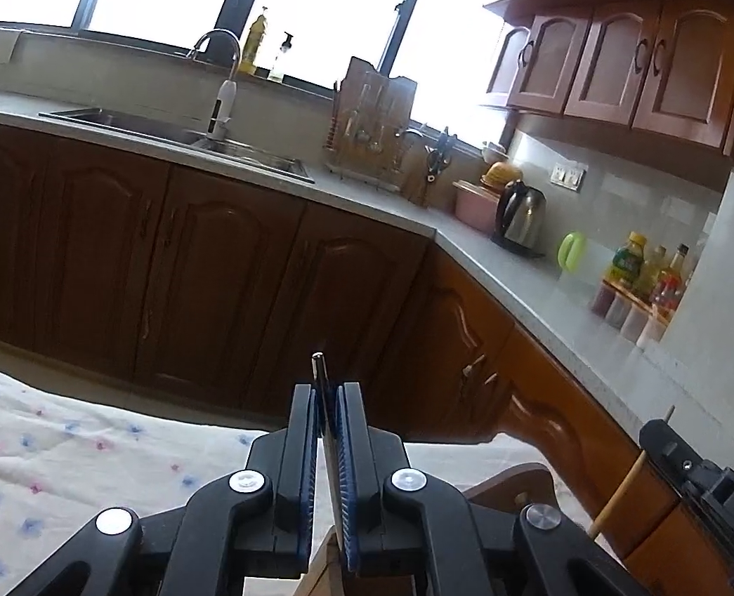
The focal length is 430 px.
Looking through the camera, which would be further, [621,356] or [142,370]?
[142,370]

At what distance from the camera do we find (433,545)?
0.063 metres

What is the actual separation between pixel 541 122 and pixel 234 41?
1128mm

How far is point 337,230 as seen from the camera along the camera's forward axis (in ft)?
3.494

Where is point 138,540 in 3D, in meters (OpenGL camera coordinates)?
(-0.039, -0.043, -0.059)

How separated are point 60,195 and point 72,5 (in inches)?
41.80

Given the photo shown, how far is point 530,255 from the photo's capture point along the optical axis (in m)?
1.338

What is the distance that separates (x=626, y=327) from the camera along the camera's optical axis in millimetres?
857

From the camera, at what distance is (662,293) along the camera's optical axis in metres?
0.907

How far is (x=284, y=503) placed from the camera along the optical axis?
0.250ft

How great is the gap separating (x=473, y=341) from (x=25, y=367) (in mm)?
1259

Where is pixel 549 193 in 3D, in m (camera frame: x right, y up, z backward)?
(0.712, 0.396, -1.537)

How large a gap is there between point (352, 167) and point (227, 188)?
1.766ft

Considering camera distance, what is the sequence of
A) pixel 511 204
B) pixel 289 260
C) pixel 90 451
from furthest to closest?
1. pixel 511 204
2. pixel 289 260
3. pixel 90 451

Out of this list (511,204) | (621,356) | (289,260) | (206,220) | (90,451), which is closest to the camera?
(90,451)

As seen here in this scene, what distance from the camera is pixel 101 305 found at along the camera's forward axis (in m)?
1.002

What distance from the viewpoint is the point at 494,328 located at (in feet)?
2.643

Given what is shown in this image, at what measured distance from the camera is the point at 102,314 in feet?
3.331

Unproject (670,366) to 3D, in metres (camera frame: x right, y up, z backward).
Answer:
(0.615, -0.139, -0.708)

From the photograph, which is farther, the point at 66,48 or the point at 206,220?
the point at 66,48

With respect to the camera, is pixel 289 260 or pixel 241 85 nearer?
pixel 289 260

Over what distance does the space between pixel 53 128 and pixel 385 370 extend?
109.2cm

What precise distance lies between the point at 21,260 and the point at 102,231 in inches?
11.05
